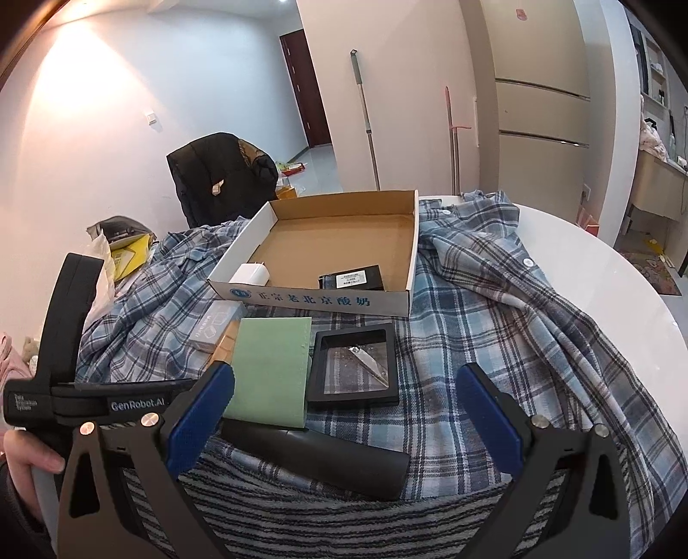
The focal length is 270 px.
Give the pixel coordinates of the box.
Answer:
(412, 240)

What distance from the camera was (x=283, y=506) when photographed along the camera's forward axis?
12.5cm

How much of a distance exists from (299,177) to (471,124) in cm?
219.2

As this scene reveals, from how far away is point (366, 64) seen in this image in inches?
44.91

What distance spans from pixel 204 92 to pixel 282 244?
8.525ft

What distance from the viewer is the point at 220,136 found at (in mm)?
1238

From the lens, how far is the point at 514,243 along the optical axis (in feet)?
0.866

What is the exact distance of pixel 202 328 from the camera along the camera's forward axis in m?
0.268

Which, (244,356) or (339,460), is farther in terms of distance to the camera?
(244,356)

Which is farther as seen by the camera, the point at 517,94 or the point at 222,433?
the point at 517,94

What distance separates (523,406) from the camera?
157 mm

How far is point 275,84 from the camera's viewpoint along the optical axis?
2931mm

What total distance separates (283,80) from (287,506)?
455.2 centimetres

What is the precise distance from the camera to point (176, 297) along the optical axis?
324mm

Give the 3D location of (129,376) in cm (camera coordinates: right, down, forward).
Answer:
(-28.1, 11.7, 24.8)

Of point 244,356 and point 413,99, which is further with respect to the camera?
point 413,99

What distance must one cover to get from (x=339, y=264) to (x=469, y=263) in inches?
6.10

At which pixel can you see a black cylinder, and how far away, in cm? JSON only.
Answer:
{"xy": [318, 460], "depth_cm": 15.6}

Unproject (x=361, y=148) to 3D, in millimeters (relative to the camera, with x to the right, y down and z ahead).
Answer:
(122, -897, 1535)
